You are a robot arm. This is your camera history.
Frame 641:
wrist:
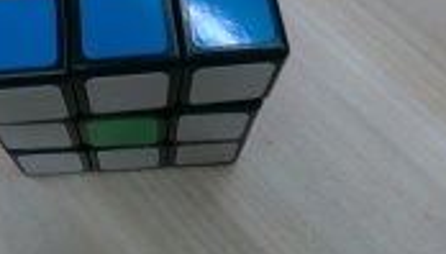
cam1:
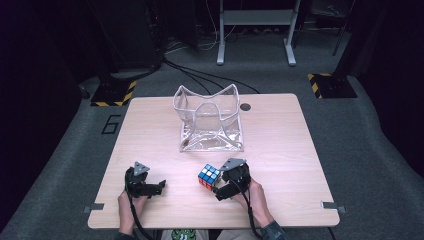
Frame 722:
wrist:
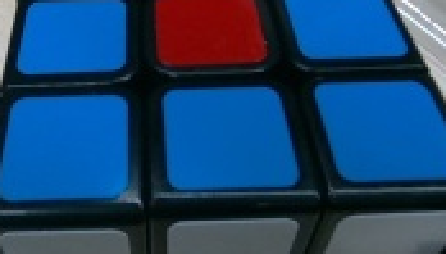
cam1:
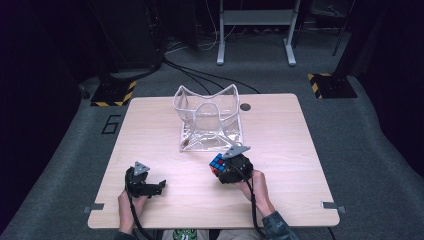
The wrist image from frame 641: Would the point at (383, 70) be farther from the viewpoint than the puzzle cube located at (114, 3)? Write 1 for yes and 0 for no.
1
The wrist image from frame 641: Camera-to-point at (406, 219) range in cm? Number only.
14.8
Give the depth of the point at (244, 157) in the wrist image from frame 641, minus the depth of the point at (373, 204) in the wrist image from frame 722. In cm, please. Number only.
8.3
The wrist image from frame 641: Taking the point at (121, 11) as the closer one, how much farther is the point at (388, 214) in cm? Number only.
5.3
